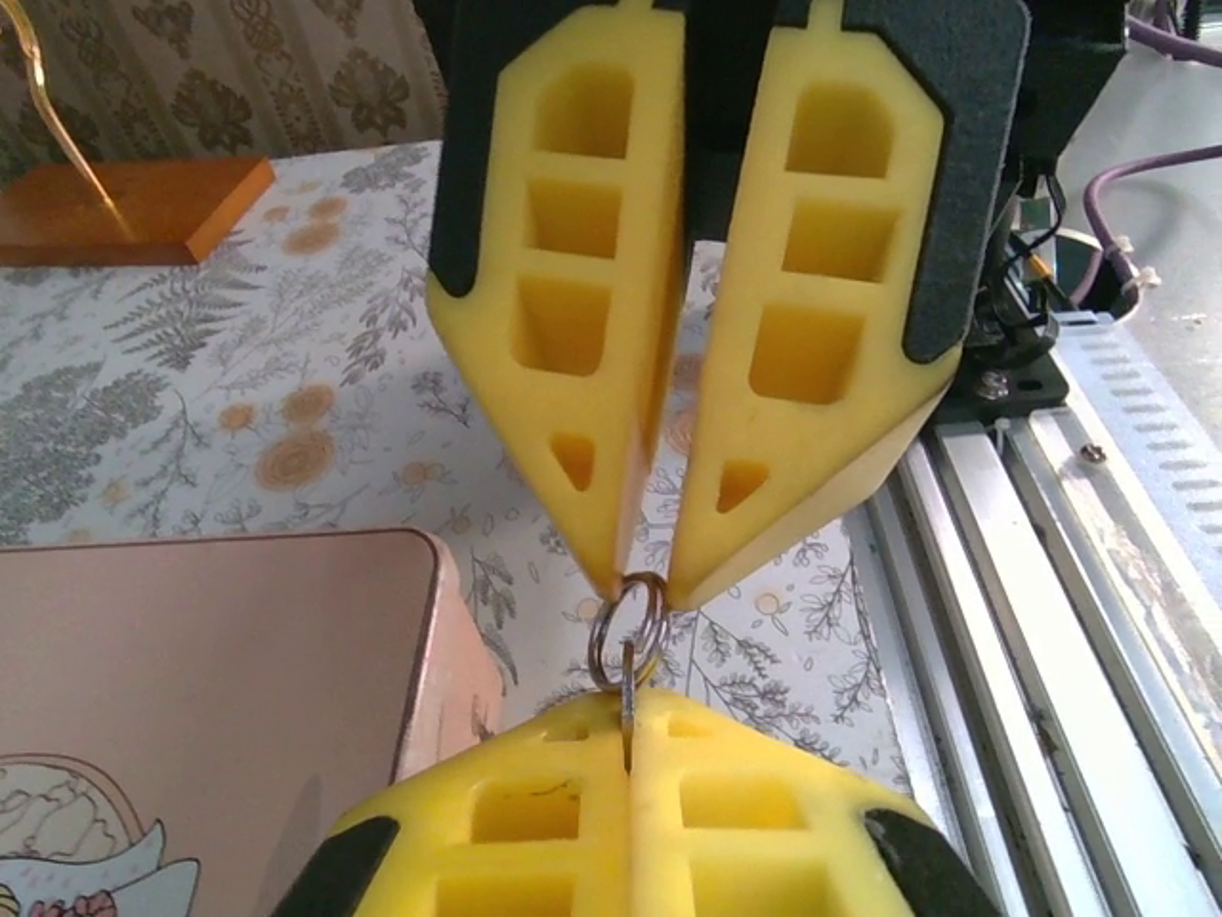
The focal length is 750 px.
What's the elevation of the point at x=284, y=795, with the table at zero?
8.6 centimeters
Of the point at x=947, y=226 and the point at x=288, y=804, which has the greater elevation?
The point at x=947, y=226
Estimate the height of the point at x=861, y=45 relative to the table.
22.4 centimeters
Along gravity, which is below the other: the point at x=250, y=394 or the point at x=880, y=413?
The point at x=250, y=394
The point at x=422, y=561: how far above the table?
8.8 centimeters
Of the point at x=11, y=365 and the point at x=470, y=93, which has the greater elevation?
The point at x=470, y=93
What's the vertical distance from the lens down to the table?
25.6 centimeters
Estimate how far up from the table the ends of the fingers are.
16.4 centimeters
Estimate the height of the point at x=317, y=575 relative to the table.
8.7 centimeters
